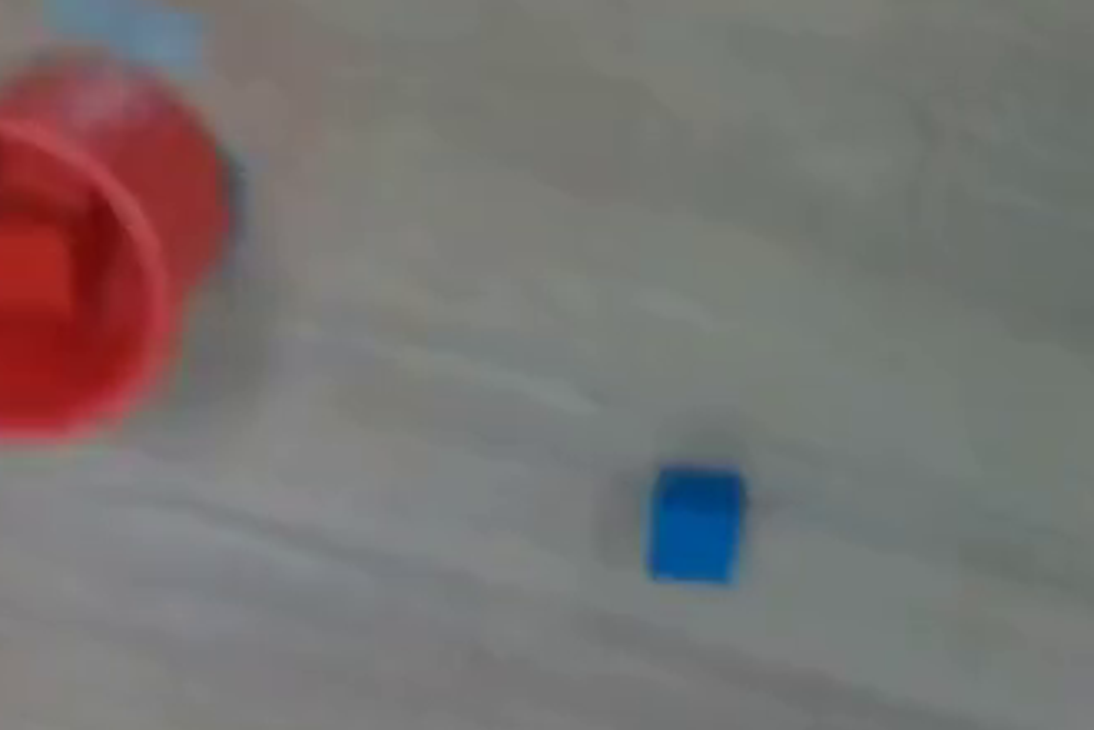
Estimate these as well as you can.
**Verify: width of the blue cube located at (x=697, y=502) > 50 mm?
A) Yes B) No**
B

